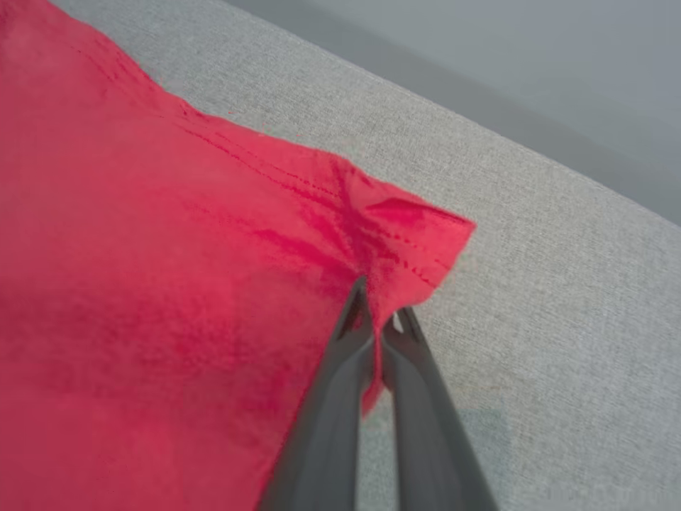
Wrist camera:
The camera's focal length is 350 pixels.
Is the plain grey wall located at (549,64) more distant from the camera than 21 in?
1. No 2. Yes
1
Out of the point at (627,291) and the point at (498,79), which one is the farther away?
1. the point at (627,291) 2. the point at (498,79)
2
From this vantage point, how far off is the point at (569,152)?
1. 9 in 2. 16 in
2
